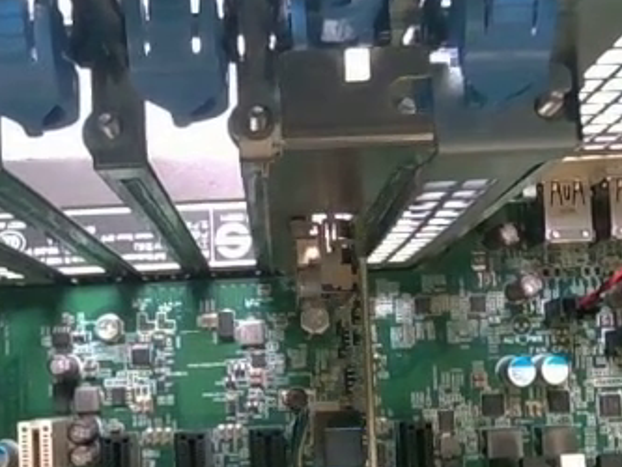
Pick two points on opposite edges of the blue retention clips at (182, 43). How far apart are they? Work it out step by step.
Real span ≈ 1.2 cm
Edge pixels: (127, 50), (223, 38)
Span in the image = sqrt((223 - 127)^2 + (50 - 38)^2) = 97 px
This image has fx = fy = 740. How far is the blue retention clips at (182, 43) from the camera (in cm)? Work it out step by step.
Distance = focal length * real span / span in the image = 740 * 1.2 / 97 = 9.2 cm
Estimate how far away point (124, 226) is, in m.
0.151
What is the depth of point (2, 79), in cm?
8.9
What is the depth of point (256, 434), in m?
0.198
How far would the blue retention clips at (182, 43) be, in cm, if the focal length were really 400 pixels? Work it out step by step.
Distance = focal length * real span / span in the image = 400 * 1.2 / 97 = 4.9 cm
